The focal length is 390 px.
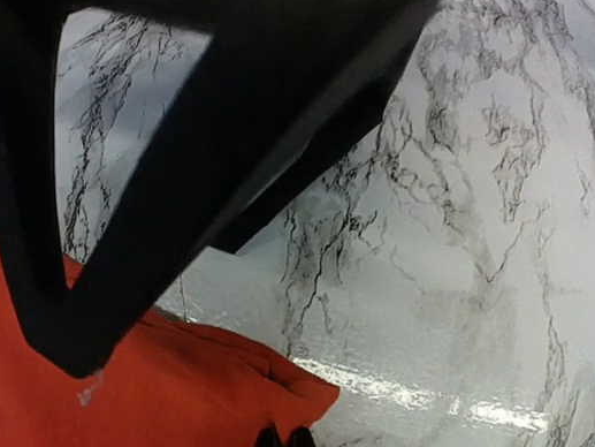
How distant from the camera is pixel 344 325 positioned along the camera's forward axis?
0.148 m

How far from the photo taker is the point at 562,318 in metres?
0.154

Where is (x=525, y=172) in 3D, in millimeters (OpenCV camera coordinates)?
(119, -28, 178)

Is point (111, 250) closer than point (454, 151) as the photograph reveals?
Yes

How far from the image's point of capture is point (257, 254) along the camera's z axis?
154 mm

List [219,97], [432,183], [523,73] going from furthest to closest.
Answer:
[523,73] > [432,183] > [219,97]

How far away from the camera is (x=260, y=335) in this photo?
0.472ft

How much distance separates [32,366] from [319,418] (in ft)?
0.403

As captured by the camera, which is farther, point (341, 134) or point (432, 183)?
point (432, 183)

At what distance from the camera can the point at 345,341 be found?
5.73 inches

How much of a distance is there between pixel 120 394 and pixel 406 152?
0.163 meters

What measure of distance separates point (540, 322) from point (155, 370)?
16.9 centimetres

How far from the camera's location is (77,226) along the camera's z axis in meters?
0.152

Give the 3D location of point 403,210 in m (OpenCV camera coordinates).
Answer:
(0.046, -0.006, 0.165)

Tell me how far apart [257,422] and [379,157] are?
0.402 ft

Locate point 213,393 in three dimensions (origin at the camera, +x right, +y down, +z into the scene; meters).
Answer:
(-0.031, 0.062, 0.131)

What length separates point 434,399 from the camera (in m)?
0.140

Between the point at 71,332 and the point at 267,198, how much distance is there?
98 mm

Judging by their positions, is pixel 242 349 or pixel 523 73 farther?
pixel 523 73

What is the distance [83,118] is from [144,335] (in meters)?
0.113

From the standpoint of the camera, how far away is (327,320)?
0.148m

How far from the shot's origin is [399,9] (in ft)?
0.086

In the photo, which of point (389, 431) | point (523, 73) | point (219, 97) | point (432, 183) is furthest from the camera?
point (523, 73)
